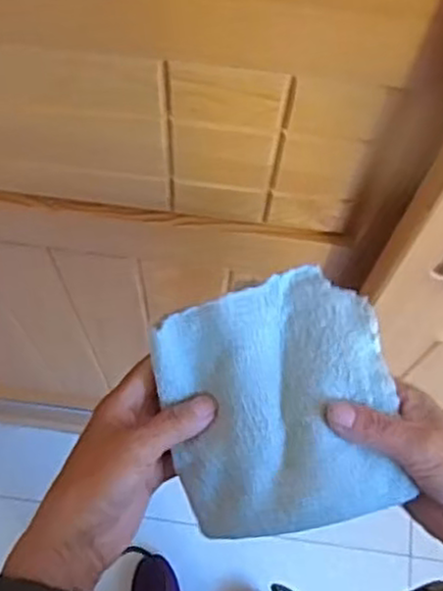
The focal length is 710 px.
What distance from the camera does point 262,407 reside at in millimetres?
426

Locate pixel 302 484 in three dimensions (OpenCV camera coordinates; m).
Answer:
(0.047, 0.109, 0.422)

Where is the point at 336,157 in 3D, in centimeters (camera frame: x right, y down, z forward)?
(7.3, -8.8, 45.2)

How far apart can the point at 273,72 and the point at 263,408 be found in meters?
0.193

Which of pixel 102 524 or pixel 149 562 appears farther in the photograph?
pixel 149 562

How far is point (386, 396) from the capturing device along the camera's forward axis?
43.3 centimetres

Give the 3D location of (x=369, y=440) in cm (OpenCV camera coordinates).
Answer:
(8.5, 8.2, 41.4)

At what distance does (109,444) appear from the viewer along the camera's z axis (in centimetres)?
40.7

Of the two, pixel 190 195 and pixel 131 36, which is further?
pixel 190 195

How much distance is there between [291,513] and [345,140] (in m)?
0.225

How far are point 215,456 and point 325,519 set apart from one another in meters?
0.073

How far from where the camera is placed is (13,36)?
373mm

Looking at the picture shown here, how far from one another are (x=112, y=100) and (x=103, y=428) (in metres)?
0.193

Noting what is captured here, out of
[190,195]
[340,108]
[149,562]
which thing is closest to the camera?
[340,108]

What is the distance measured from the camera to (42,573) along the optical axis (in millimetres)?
382

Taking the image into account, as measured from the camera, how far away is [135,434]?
1.343 feet

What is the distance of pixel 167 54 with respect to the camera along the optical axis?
38.1cm

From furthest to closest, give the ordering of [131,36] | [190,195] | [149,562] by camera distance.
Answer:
[149,562]
[190,195]
[131,36]

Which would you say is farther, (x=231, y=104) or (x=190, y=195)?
(x=190, y=195)

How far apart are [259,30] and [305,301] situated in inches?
6.62

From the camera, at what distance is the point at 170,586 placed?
130.0cm

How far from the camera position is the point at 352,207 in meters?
0.515

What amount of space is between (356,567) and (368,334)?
102.0 centimetres
